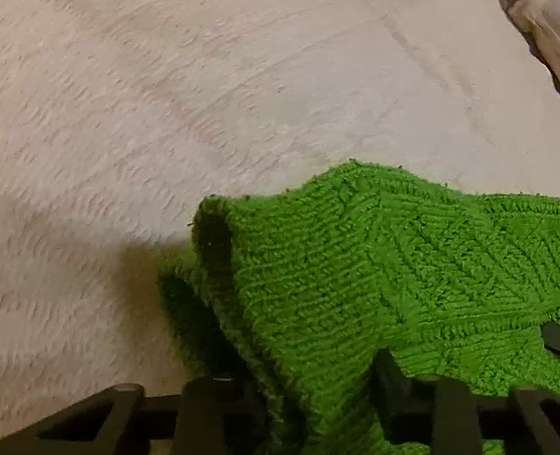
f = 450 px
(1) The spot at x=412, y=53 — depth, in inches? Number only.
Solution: 15
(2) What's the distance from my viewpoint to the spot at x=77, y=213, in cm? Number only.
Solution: 17
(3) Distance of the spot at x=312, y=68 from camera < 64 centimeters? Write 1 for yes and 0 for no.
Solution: 1
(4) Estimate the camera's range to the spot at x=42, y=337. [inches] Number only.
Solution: 6
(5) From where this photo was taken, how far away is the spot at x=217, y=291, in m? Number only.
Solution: 0.14
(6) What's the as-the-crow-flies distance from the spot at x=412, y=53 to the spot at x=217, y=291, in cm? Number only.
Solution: 33
